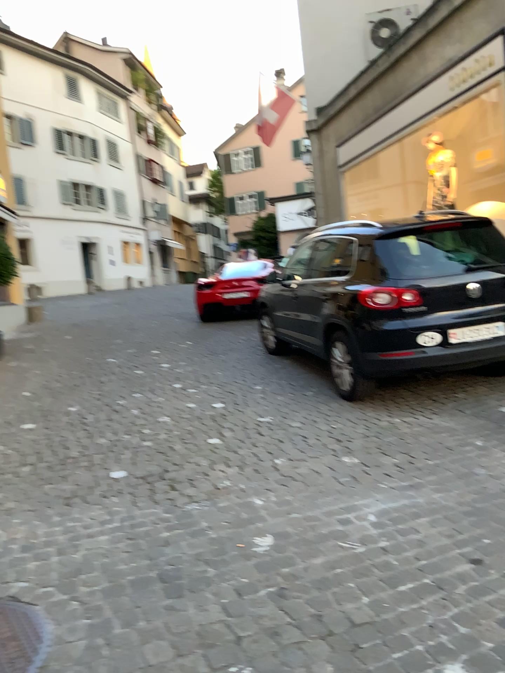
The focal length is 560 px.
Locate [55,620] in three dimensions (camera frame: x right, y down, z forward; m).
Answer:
(-0.76, 1.13, 2.18)

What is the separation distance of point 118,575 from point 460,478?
203cm

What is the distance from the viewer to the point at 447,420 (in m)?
4.41

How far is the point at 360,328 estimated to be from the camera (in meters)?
4.82

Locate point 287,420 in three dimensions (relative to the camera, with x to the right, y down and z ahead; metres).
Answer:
(0.30, 0.77, 4.74)

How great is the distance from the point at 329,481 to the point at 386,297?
75.3 inches

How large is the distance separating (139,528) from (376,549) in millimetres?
1195

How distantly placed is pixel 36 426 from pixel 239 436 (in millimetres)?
1877

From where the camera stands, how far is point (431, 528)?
276cm

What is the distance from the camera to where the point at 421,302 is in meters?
4.65

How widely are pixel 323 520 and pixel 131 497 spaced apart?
116cm

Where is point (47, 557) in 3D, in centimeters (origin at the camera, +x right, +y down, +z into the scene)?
(-97, 108, 265)

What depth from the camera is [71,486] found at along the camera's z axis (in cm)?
352

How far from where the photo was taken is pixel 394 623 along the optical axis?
81.7 inches

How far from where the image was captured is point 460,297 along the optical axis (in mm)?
4723

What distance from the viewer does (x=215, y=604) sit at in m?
2.22

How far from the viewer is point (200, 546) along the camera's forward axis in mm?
2680

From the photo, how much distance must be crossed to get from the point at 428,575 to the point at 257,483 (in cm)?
129
